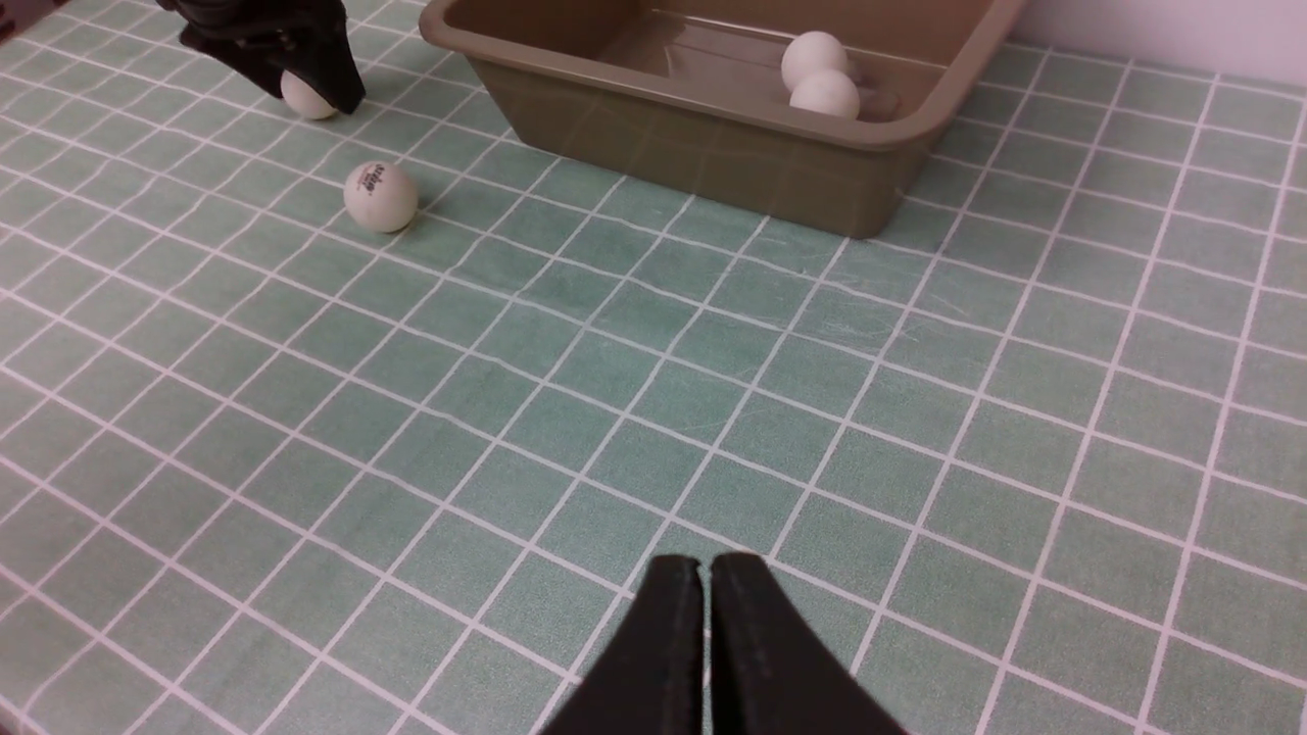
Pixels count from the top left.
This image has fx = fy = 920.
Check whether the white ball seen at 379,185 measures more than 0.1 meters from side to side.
no

